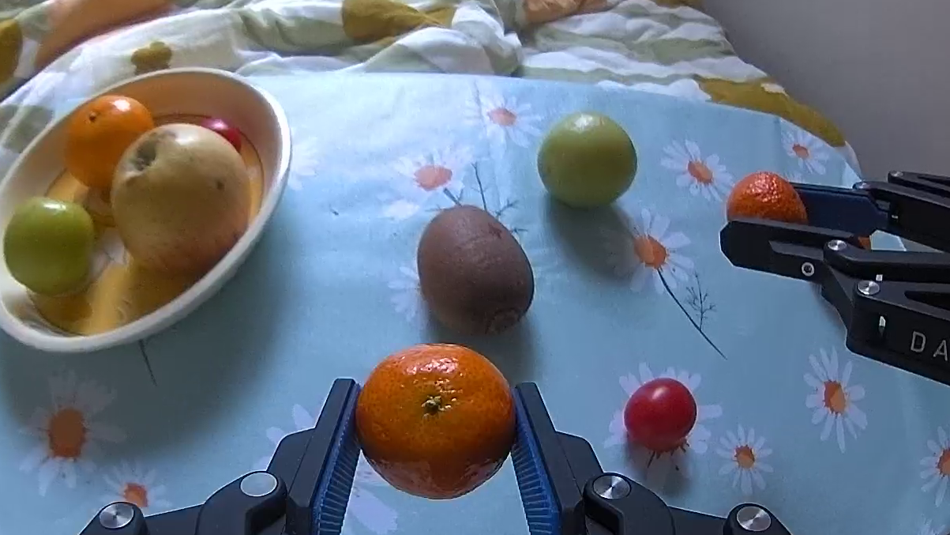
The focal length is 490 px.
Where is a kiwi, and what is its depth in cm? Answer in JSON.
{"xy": [477, 284], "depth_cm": 20.5}
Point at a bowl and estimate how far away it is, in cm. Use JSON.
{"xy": [183, 91], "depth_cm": 27.6}
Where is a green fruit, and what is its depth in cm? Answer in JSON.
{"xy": [587, 159], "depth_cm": 24.4}
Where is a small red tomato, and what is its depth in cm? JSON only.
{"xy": [661, 412], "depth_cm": 18.6}
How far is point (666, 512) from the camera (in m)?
0.069
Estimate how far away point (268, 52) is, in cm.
64.3
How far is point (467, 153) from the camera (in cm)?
29.5
